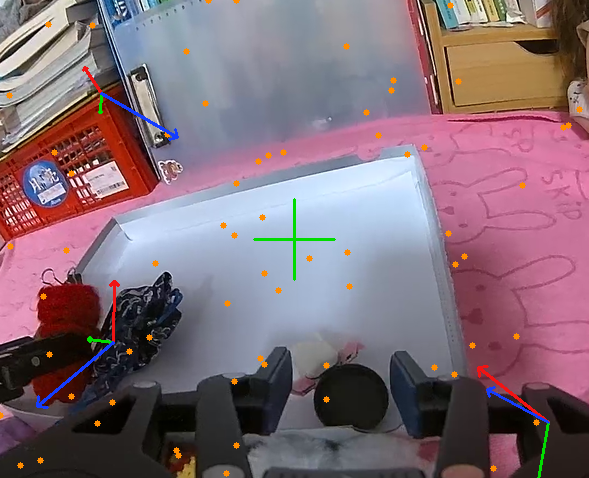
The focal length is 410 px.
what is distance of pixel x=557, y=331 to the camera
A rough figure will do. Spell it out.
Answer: one hundred seventy-eight millimetres
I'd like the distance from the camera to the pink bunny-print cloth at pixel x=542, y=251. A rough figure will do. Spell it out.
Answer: two hundred twenty-five millimetres
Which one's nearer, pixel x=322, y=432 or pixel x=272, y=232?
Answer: pixel x=322, y=432
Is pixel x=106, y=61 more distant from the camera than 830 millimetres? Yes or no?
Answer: no
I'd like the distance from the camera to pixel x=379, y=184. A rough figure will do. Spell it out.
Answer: three hundred twenty-six millimetres
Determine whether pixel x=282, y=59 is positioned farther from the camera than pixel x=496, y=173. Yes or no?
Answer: yes
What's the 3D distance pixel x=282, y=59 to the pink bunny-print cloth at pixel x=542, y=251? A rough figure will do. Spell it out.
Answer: three hundred twenty millimetres
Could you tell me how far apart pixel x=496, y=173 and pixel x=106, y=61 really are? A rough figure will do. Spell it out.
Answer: four hundred forty-eight millimetres
